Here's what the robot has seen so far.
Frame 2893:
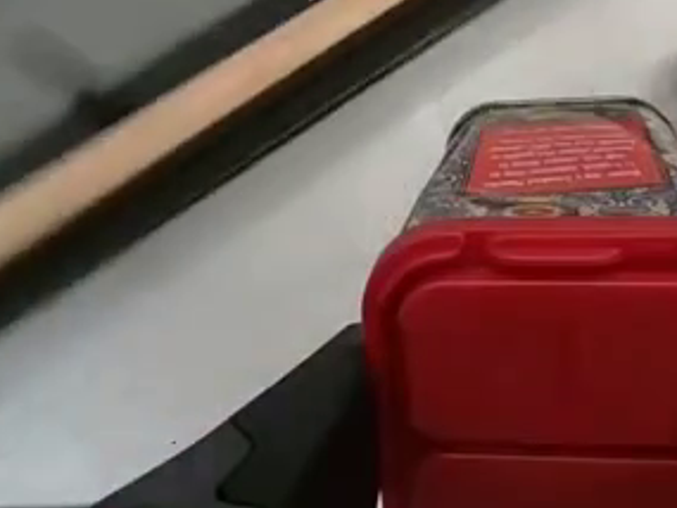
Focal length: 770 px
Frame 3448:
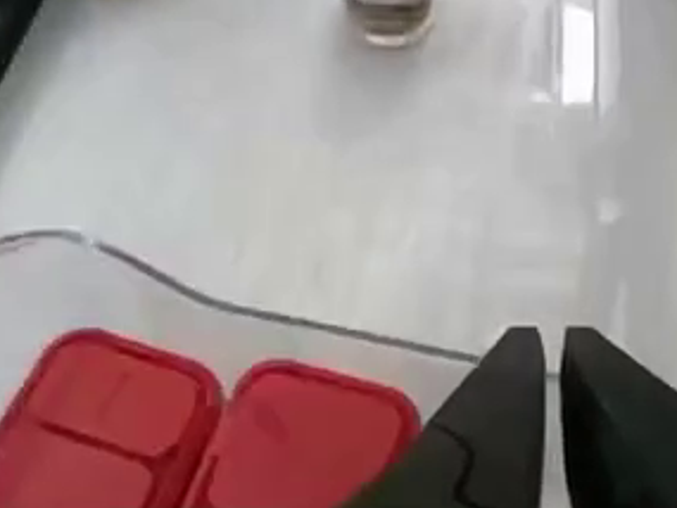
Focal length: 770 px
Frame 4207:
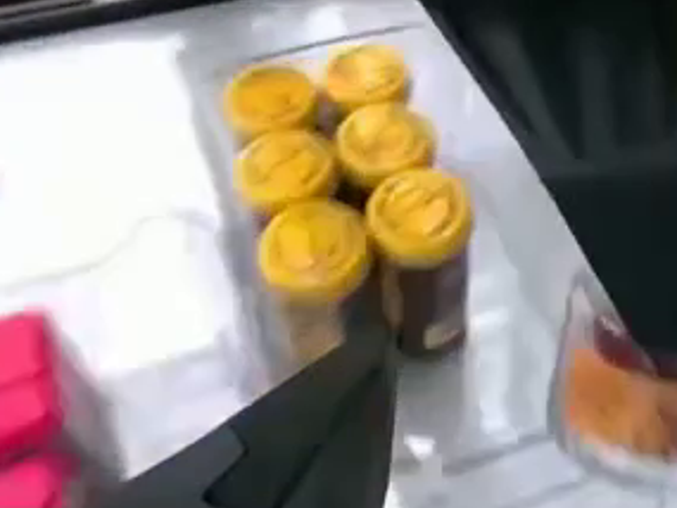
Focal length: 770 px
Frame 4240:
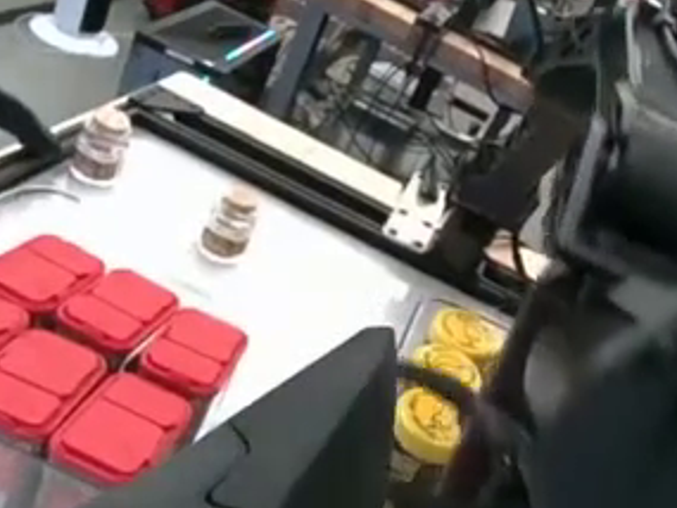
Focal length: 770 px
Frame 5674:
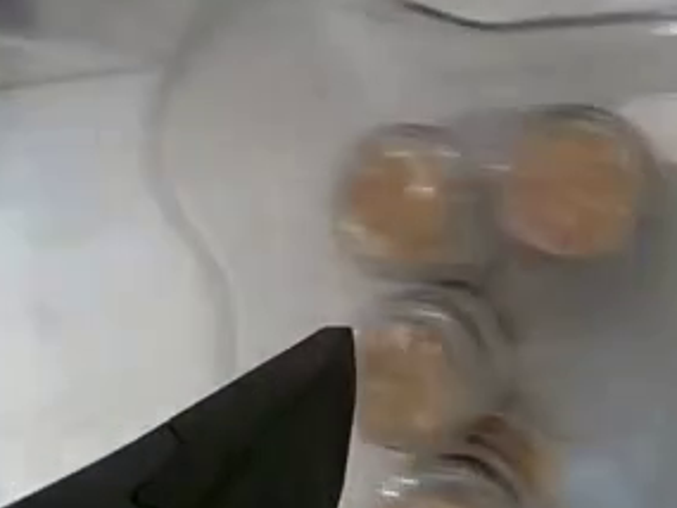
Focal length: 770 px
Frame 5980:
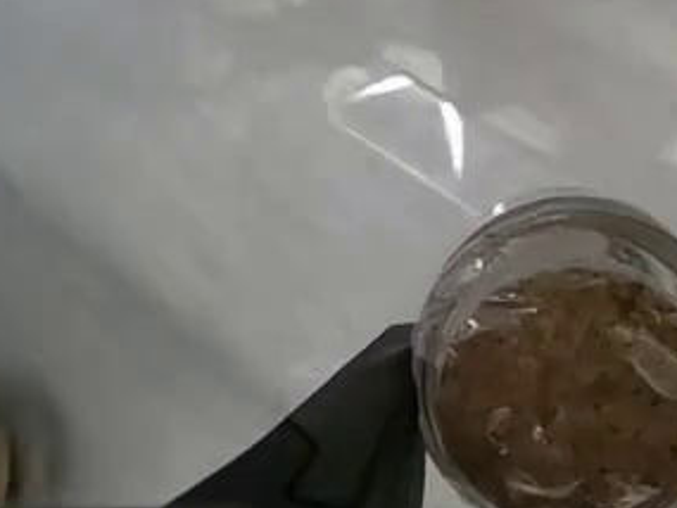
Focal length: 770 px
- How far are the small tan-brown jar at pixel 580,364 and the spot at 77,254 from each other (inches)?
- 8.3 inches
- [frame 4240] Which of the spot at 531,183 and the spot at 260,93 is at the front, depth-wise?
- The spot at 531,183
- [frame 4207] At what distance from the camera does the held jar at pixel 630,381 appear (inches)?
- 6.0 inches
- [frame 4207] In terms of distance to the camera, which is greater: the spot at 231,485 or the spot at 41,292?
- The spot at 41,292
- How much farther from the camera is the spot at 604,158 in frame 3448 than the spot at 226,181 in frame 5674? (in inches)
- 1.8 inches
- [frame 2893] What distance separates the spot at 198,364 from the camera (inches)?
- 12.9 inches
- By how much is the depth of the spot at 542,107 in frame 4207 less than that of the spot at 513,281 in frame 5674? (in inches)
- 4.2 inches
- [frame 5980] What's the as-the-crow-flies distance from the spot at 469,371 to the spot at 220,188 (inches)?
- 6.6 inches
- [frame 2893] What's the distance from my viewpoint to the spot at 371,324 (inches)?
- 3.6 inches
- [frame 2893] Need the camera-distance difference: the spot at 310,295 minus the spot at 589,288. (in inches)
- 10.0 inches
